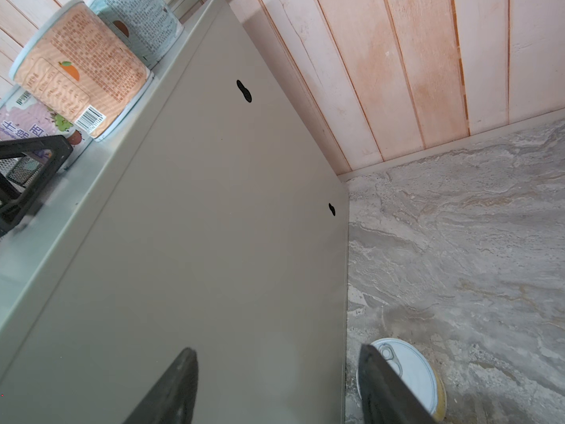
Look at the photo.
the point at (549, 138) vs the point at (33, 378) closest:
The point at (33, 378)
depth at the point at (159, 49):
25.0 centimetres
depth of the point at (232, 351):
19.8 centimetres
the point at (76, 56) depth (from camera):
17.6 centimetres
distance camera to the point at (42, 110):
22.1 centimetres
